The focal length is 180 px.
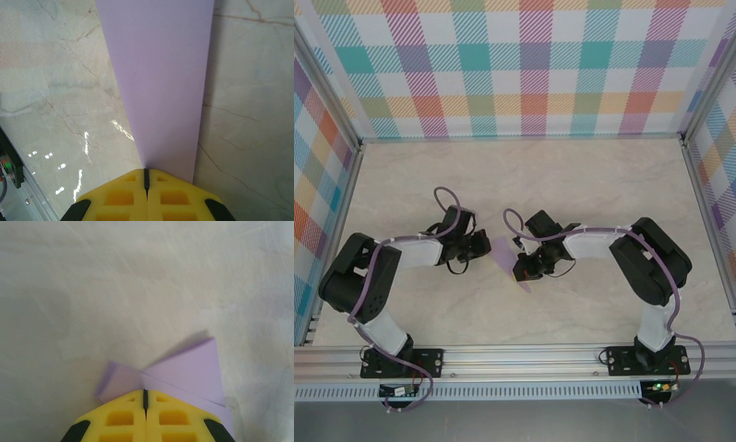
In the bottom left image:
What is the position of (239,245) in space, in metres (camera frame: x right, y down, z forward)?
(0.069, -0.062, 0.129)

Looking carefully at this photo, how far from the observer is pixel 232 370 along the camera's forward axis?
0.136m

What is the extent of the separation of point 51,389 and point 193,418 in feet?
0.185

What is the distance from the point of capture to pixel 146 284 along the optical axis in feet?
0.302

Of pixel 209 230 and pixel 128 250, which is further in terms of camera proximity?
pixel 209 230

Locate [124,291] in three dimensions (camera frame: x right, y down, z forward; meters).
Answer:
(-0.010, -0.019, 0.086)

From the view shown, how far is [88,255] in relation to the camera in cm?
7.6

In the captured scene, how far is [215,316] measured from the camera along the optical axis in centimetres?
12.1

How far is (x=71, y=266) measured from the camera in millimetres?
73

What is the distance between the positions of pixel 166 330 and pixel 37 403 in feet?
0.225

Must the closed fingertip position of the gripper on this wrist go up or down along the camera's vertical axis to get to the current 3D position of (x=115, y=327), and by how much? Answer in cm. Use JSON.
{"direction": "up", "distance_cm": 3.8}

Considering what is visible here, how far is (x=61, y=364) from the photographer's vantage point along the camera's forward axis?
7.4 cm

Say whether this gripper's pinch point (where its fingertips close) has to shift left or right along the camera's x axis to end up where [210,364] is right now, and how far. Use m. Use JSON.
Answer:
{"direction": "right", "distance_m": 0.044}

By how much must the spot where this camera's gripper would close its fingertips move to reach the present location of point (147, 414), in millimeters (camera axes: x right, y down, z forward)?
(0, -5, -27)

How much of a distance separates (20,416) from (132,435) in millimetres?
45

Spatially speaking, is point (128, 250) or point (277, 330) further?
point (277, 330)

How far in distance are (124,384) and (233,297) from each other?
99 mm

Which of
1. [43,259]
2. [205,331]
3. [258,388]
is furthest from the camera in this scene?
[258,388]

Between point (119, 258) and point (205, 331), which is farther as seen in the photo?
point (205, 331)

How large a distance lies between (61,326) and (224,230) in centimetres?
11.8

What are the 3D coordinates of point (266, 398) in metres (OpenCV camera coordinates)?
(0.115, 0.063, 0.168)

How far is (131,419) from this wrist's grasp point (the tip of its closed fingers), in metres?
0.022

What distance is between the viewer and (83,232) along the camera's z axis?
0.075m

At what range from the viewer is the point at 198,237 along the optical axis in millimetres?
108

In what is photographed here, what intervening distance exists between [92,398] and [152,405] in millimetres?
28

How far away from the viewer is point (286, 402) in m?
0.190

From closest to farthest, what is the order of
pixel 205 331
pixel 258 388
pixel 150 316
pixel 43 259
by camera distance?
pixel 43 259 < pixel 150 316 < pixel 205 331 < pixel 258 388
